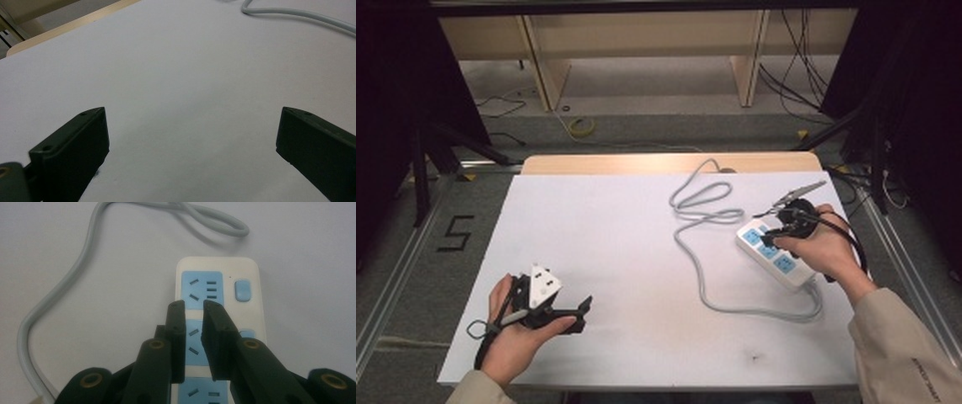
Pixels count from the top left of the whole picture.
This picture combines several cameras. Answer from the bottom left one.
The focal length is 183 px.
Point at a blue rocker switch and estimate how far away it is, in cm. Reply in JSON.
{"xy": [243, 289], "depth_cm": 14.7}
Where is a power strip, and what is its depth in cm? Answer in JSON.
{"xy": [202, 286], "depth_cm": 15.0}
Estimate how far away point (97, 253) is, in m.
0.198
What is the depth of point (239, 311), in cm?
14.3
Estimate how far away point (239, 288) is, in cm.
14.7
